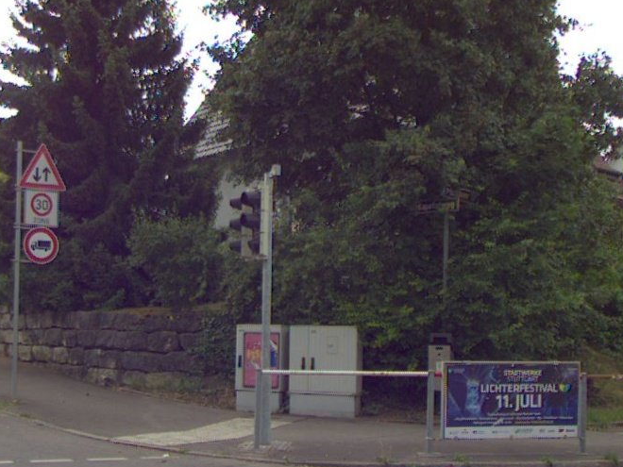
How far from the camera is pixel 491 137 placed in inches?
631

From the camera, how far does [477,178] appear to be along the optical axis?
15676 millimetres

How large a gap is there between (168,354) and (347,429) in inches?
213

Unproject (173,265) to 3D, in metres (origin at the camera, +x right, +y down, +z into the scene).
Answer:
(-2.75, 0.59, 18.19)

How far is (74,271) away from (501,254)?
30.1 ft

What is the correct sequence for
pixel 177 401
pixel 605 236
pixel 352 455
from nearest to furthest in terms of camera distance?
pixel 352 455 < pixel 177 401 < pixel 605 236

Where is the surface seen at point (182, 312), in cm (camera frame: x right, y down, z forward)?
(-241, 141, 1710)

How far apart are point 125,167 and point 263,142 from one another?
22.3ft

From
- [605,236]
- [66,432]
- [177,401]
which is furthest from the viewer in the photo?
[605,236]

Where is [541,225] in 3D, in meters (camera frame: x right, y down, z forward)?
(3.92, -0.10, 17.11)

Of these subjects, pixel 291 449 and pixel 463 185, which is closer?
pixel 291 449

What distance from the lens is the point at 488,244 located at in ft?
48.6

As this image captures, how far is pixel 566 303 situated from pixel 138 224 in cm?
810

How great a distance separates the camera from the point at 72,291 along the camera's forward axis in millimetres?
19314

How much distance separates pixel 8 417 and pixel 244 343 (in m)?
4.56

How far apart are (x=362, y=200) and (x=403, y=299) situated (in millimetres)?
1685

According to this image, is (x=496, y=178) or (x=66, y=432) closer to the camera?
(x=66, y=432)

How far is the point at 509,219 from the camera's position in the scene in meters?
15.4

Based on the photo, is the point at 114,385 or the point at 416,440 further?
the point at 114,385

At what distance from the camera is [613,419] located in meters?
15.4

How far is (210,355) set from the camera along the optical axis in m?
16.8

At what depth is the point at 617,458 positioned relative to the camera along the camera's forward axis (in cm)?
1162

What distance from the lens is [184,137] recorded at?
2297cm
